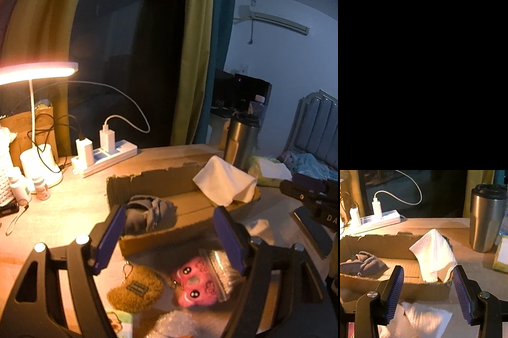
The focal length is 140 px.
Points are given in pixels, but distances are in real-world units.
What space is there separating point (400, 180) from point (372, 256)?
64.8cm

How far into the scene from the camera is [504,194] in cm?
24.1

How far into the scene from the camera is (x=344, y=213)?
1.594 ft

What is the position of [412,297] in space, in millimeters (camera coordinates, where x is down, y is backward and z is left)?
(82, -243, 21)

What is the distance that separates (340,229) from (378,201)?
7.22 inches

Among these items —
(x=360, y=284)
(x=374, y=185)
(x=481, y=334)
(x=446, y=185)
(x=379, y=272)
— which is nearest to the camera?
(x=481, y=334)

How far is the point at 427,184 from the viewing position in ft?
2.736

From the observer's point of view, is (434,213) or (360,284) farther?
(434,213)

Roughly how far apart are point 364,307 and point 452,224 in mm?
442

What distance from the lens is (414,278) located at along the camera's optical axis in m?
0.294

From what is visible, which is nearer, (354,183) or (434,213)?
(354,183)

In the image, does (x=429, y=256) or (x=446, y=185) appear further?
(x=446, y=185)

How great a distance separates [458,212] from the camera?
0.994 metres

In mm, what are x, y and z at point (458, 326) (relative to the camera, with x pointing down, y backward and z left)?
(128, -208, -57)

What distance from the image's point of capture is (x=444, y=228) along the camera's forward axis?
0.452 meters

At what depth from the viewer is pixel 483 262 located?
0.316 meters

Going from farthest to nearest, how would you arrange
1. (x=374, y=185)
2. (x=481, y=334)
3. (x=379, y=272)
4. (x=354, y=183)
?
(x=374, y=185)
(x=354, y=183)
(x=379, y=272)
(x=481, y=334)

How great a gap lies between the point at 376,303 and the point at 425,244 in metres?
0.235

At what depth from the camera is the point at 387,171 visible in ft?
2.304

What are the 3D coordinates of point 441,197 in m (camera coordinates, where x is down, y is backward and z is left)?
(-0.396, -0.911, -0.122)

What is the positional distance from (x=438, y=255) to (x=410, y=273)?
3.28 inches

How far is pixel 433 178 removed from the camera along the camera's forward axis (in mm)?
818

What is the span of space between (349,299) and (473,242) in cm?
32.9
